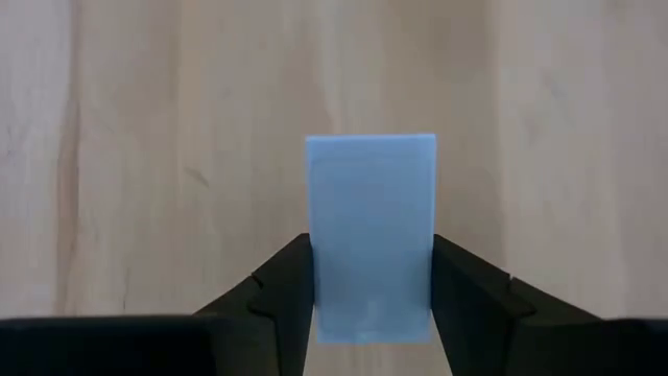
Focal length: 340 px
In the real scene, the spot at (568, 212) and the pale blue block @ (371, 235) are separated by 9 centimetres, point to point.
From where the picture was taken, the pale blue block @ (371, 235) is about 9 centimetres away.
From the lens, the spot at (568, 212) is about 14 centimetres away.
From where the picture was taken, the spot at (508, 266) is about 14 centimetres away.
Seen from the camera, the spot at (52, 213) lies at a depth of 15 centimetres.
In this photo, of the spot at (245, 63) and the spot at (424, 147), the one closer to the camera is the spot at (424, 147).
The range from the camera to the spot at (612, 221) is 13 centimetres.
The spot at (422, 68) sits 14 centimetres from the camera.
